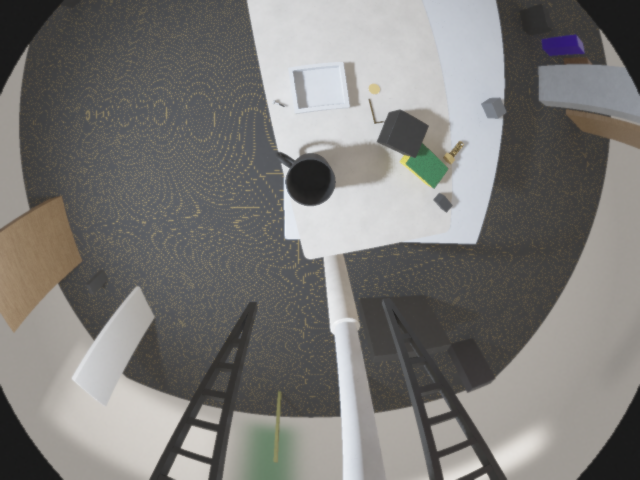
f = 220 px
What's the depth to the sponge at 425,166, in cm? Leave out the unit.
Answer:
39
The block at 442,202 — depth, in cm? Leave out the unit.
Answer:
44
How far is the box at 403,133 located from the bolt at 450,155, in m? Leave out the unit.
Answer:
0.15
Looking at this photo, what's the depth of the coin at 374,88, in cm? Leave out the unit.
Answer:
35
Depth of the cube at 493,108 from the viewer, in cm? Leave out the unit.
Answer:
32
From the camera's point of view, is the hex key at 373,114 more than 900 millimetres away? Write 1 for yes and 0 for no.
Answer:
0
